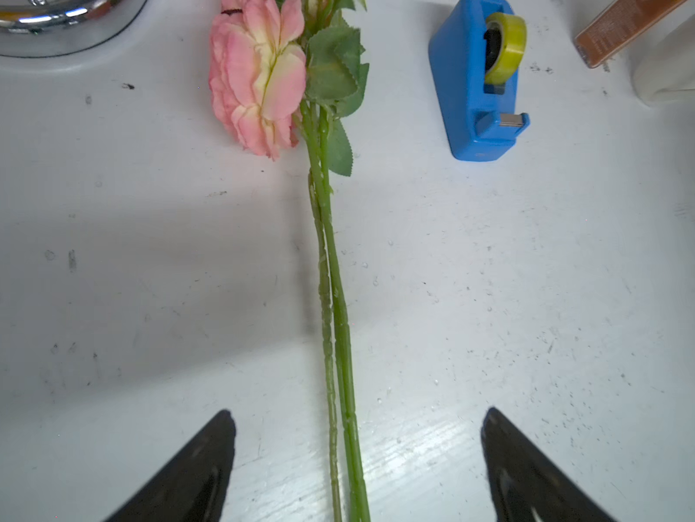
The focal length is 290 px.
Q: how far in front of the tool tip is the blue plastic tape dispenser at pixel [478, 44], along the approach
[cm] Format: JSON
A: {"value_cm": 21.3}
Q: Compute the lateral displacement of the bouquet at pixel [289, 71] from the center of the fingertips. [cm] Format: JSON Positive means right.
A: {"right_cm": -3.4}
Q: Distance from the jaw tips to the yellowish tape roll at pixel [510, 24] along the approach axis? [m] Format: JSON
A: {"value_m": 0.207}
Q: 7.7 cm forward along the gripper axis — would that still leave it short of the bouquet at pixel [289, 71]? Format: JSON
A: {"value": true}
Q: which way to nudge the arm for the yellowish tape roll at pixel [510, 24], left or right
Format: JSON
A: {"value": "right"}
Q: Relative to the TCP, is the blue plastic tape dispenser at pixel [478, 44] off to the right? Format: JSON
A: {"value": true}
